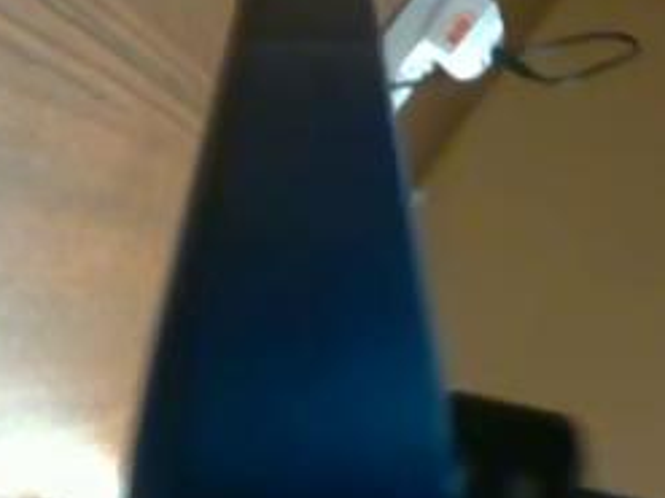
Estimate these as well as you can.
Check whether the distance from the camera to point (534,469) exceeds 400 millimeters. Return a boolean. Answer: False
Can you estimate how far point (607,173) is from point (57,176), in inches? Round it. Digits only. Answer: 28
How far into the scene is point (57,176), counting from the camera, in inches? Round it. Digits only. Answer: 14
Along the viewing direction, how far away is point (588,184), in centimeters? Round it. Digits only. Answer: 94
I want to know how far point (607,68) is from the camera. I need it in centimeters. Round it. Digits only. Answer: 95
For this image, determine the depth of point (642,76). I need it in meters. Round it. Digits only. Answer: 0.94
